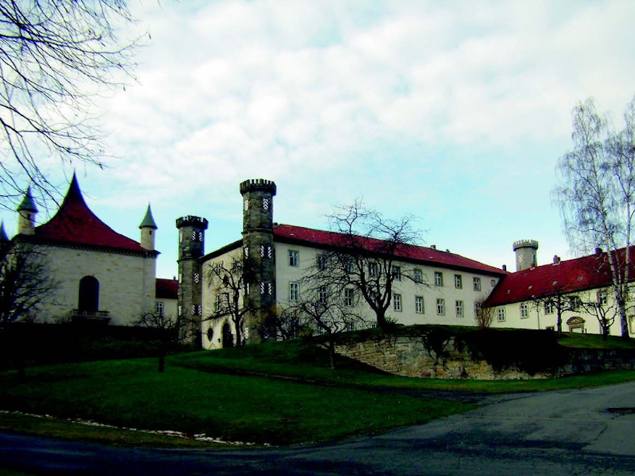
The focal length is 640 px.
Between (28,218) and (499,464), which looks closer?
(28,218)

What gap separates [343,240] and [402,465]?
32573 millimetres

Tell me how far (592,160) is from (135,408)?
108 feet

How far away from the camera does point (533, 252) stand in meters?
76.9

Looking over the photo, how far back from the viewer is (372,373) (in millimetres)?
33819

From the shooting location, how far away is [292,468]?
1132 centimetres

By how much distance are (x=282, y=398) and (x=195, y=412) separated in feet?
12.0

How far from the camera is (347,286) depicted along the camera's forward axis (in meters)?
58.4

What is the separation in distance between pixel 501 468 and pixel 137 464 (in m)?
6.52

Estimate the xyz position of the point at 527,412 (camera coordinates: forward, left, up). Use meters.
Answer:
(18.71, -6.19, -5.15)

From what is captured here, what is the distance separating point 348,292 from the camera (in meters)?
56.4

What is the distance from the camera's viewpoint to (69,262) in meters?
57.3

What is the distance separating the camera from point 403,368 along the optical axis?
3418 cm

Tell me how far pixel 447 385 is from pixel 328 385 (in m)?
5.48

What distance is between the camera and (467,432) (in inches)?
605

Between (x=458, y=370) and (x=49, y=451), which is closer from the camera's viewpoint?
(x=49, y=451)

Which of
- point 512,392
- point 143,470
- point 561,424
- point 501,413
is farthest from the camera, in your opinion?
point 512,392

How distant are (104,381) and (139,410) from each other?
7193mm

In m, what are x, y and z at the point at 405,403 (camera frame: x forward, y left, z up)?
(22.36, -3.11, -5.82)

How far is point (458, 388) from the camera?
27.5 meters

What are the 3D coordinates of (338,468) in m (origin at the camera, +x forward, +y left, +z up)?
(11.15, -0.37, -4.04)

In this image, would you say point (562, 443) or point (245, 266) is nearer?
point (562, 443)

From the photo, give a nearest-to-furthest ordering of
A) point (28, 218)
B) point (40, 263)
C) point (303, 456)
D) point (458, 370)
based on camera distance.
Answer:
1. point (28, 218)
2. point (303, 456)
3. point (458, 370)
4. point (40, 263)
